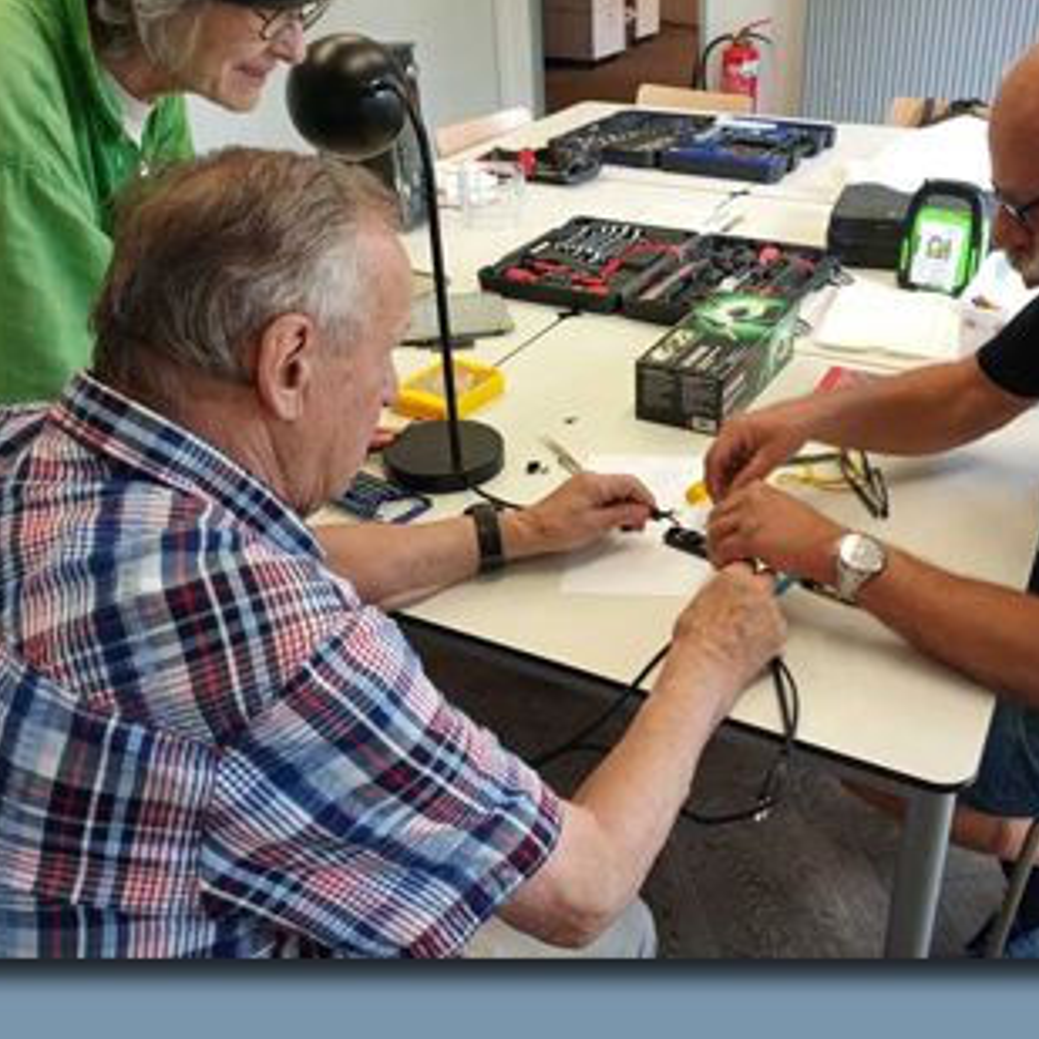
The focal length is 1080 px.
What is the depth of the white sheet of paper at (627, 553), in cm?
127.8
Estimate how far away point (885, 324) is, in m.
1.93
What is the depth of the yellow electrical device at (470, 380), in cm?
165.9
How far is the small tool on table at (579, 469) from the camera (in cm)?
150.9
